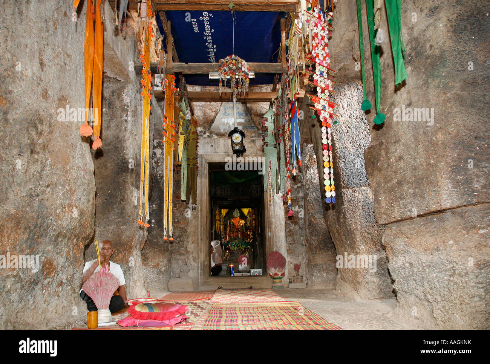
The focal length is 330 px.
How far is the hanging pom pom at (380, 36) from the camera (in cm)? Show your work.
Edge pixels: (380, 28), (377, 46)
Physical span ~ 15.0 cm
Span in pixels = sqrt((380 - 377)**2 + (46 - 28)**2) = 18 px
Distance = focal length * physical span / span in pixels = 330 * 15.0 / 18 = 275.0 cm
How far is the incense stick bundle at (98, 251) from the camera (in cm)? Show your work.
Edge pixels: (96, 239), (99, 265)
Physical span ~ 26.3 cm
Span in pixels = sqrt((99 - 96)**2 + (265 - 239)**2) = 26 px
Distance = focal length * physical span / span in pixels = 330 * 26.3 / 26 = 333.8 cm
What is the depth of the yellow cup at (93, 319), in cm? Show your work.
Edge pixels: (92, 311), (92, 328)
Physical span ~ 14.1 cm
Span in pixels = 328 - 311 = 17 px
Distance = focal length * physical span / span in pixels = 330 * 14.1 / 17 = 273.7 cm
